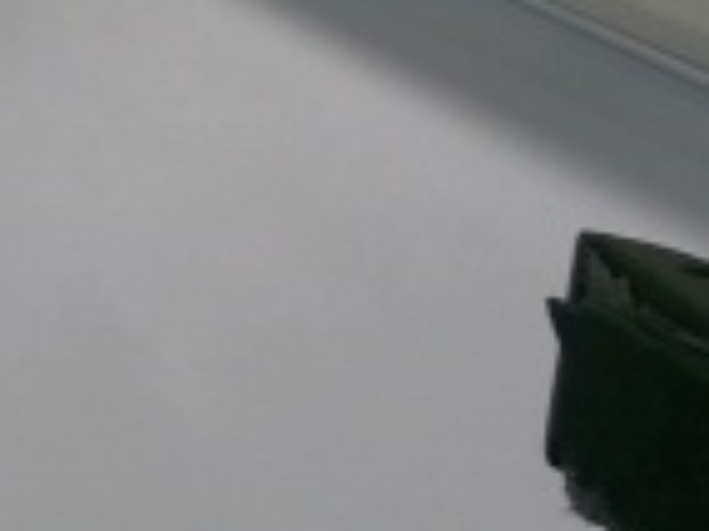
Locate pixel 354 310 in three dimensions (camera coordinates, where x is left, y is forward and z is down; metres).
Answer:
(0.001, 0.250, 0.010)

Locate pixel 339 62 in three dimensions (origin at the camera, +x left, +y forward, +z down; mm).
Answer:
(5, 302, -56)

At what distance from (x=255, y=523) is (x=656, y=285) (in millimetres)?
139

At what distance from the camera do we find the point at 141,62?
298 mm

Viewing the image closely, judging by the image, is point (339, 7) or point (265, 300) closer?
point (265, 300)

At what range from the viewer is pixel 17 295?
9.63 inches

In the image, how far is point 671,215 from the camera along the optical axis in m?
0.27

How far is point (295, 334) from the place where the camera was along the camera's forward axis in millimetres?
245

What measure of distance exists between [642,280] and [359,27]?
0.23 m

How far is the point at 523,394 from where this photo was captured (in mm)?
240

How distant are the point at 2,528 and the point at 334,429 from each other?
0.234 feet

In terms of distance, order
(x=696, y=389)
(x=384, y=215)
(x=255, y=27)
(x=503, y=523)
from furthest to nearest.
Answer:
(x=255, y=27) → (x=384, y=215) → (x=503, y=523) → (x=696, y=389)

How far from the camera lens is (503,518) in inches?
8.76

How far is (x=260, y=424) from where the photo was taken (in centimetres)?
23.0

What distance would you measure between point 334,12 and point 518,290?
105mm

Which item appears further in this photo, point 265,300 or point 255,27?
point 255,27

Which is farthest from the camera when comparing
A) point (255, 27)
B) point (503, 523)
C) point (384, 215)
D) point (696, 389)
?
point (255, 27)

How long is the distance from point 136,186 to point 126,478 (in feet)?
0.27

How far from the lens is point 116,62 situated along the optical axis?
0.30 m

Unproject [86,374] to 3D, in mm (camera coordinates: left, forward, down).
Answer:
(59, 233, 24)

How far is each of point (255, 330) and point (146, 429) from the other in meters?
0.04

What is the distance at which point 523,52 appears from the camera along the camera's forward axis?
0.31 metres

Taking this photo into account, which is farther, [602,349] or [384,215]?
[384,215]
